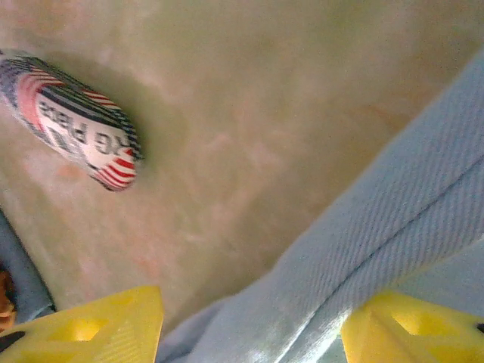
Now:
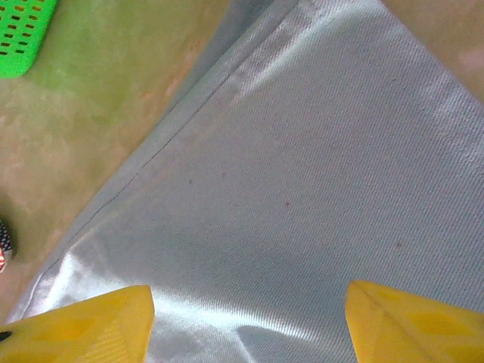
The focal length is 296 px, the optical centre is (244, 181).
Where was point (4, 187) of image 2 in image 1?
[125, 56]
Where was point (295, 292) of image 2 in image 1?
out of view
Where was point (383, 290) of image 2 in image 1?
on the gripper
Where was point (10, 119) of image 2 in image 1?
out of view
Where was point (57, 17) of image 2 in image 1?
out of view
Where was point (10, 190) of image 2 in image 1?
[136, 60]
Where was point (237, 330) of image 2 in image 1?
out of view
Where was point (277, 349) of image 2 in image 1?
out of view
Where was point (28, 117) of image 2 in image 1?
out of view
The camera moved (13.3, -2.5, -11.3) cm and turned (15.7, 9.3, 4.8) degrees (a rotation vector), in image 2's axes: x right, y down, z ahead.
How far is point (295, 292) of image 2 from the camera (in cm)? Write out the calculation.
In image 1: out of view, so can't triangulate
Estimated depth: about 17.4 cm
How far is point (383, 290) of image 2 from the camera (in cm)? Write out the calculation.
In image 1: it moves with the camera, so can't triangulate
Estimated depth: about 8.3 cm
